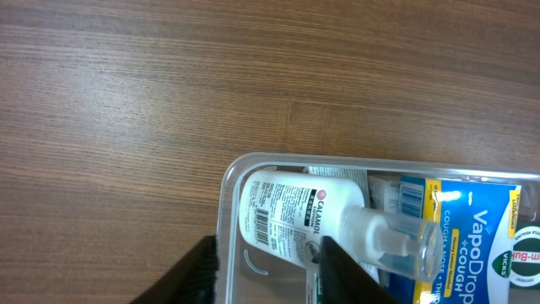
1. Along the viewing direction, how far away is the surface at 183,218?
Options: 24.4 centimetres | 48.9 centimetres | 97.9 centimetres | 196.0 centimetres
24.4 centimetres
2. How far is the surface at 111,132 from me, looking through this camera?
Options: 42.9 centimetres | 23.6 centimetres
23.6 centimetres
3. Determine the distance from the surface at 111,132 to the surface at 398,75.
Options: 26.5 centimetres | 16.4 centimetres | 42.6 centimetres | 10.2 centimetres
26.5 centimetres
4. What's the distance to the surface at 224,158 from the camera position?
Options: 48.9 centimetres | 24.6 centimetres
24.6 centimetres
